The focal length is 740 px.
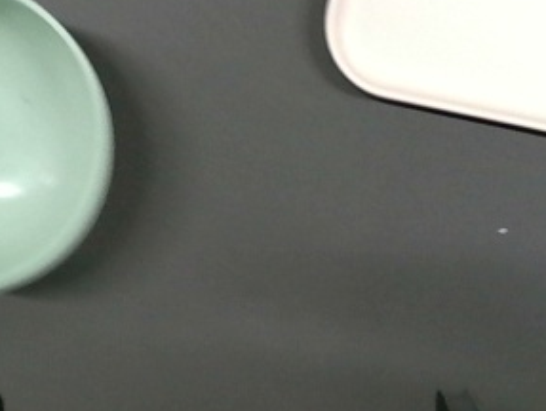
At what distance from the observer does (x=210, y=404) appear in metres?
0.392

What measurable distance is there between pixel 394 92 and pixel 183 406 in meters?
0.195

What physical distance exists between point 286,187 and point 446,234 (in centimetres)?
8.6

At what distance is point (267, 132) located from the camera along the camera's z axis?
364mm

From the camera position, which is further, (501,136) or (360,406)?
(360,406)

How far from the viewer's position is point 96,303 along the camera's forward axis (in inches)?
14.85

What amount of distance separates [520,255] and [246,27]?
0.599 feet

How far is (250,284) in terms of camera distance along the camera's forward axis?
0.380 metres

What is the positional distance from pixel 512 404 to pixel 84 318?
0.230m

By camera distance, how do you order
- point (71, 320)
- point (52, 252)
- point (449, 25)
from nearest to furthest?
point (52, 252), point (449, 25), point (71, 320)

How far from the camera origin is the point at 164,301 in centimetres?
37.9

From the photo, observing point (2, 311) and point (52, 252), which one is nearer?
point (52, 252)

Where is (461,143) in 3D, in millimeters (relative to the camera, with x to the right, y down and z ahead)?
(95, -31, 370)

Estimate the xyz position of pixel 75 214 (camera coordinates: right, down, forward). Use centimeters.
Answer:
(-8.4, 0.3, 31.4)

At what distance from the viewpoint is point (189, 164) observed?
36.5 centimetres

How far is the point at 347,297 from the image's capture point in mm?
384

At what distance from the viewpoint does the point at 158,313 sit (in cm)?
38.0

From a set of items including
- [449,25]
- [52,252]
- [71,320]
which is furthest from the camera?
[71,320]

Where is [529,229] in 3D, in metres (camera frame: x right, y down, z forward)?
(0.132, 0.012, 0.381)

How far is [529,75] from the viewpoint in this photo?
360 mm

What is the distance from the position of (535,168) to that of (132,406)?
0.792 feet

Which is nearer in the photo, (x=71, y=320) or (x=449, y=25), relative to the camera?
(x=449, y=25)
